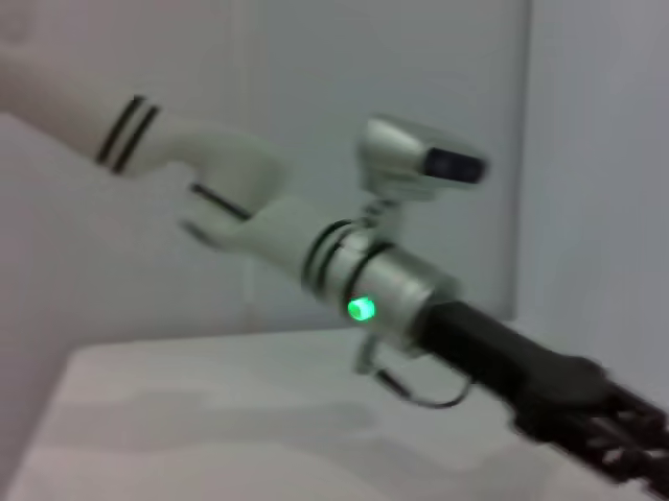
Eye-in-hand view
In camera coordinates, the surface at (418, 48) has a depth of 82.9cm.
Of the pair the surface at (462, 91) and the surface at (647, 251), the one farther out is the surface at (462, 91).
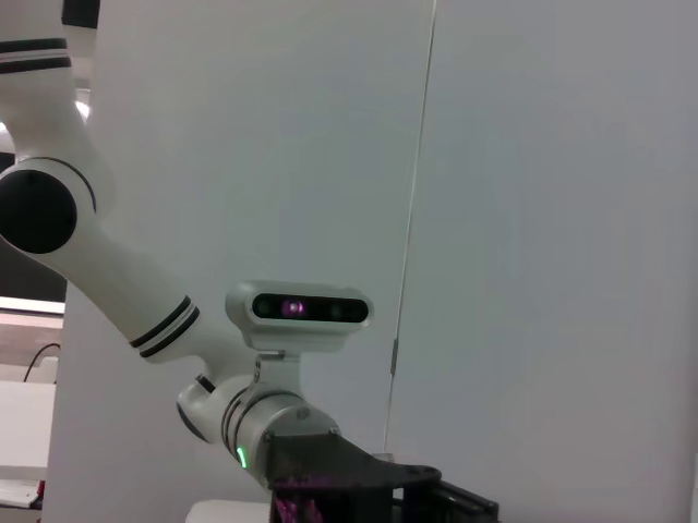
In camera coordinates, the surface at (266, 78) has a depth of 79.1cm.
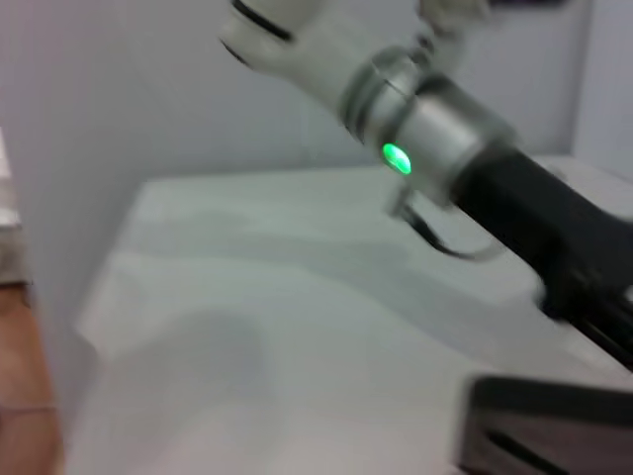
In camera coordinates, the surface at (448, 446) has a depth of 33.3cm.
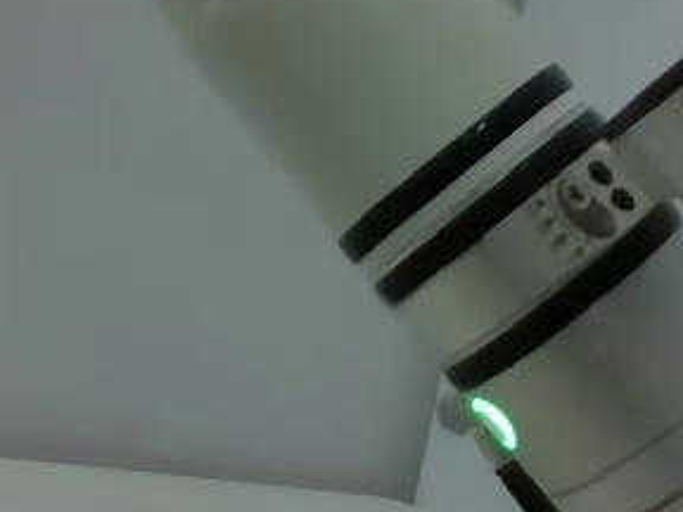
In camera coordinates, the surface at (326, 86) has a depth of 29.5cm.
